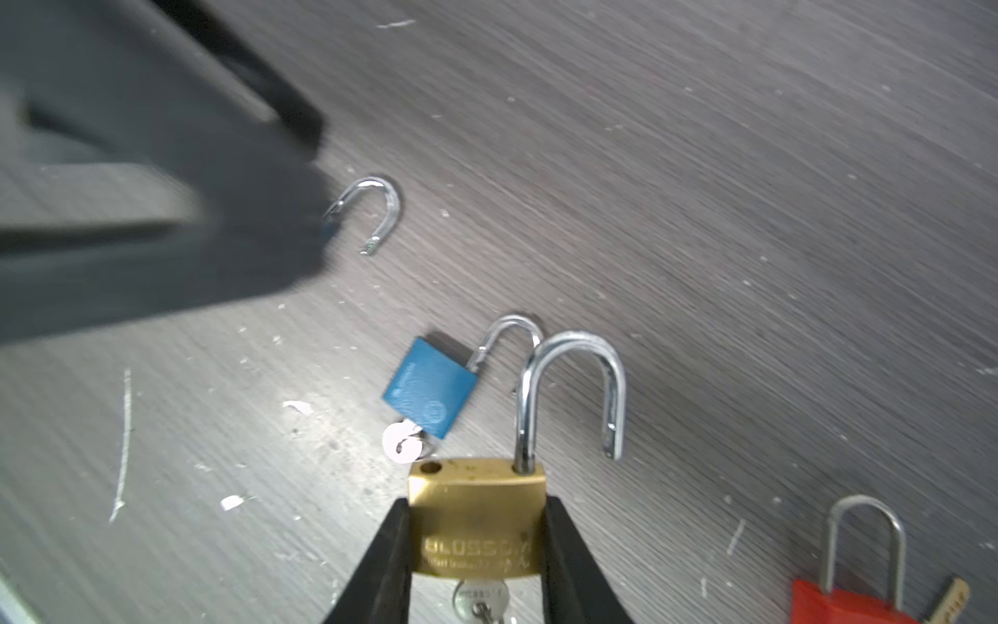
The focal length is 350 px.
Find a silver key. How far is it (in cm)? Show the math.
Location: (480, 596)
Edge pixels: (452, 601), (509, 601)
Apparent size = 509 - 452 = 57 px
True size ~ 1.5 cm
Depth = focal length * true size / apparent size = 350 * 1.5 / 57 = 9.2 cm
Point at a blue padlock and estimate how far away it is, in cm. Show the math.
Location: (428, 393)
Edge pixels: (415, 340), (469, 396)
Apparent size = sqrt((469 - 415)**2 + (396 - 340)**2) = 78 px
True size ~ 3.7 cm
Depth = focal length * true size / apparent size = 350 * 3.7 / 78 = 16.6 cm
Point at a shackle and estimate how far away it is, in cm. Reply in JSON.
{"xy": [854, 501], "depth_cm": 15.5}
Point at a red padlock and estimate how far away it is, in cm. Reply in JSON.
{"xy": [823, 605], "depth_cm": 14.5}
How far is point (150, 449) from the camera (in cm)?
19.9
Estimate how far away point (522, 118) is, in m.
0.194
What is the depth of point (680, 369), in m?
0.174
